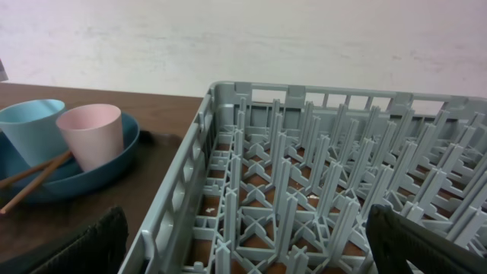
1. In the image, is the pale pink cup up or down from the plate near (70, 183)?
up
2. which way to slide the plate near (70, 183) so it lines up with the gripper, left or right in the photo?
right
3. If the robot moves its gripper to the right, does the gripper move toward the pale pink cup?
no
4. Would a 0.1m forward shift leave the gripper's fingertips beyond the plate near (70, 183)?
no
